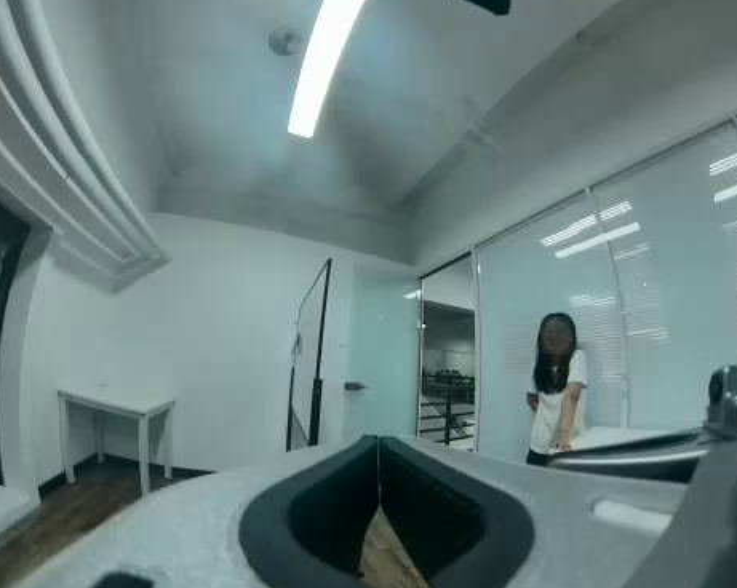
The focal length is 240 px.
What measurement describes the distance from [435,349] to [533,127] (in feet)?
9.396

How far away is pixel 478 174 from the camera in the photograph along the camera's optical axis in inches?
94.59

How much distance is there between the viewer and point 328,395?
7.386ft

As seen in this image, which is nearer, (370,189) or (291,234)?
(291,234)

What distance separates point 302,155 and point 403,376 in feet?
9.169

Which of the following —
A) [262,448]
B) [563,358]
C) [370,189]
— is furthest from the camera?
[370,189]

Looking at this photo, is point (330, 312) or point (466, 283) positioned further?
point (466, 283)

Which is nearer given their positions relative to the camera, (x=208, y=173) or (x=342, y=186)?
(x=208, y=173)

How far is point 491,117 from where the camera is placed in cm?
216.1

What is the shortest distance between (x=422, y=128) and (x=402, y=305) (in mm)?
1956

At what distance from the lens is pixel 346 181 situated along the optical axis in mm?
3052

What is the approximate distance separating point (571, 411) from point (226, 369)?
101.39 inches

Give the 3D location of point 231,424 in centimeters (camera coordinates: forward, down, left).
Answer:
(184.9, 115.7, 126.9)

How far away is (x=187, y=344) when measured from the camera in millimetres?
1897

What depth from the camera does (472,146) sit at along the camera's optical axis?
8.086 ft

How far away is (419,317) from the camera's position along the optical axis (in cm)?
287.1

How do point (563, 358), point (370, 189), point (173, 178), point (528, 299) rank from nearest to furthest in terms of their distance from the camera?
1. point (563, 358)
2. point (528, 299)
3. point (173, 178)
4. point (370, 189)

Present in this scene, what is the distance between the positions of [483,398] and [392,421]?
1089 mm

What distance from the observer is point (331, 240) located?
2814 millimetres

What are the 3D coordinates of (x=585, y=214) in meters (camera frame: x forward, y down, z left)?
(1.332, -0.604, -1.520)

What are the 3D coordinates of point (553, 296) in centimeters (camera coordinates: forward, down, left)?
(145.8, -1.0, -131.0)

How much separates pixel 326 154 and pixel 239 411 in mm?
2851

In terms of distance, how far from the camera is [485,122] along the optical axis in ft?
7.336
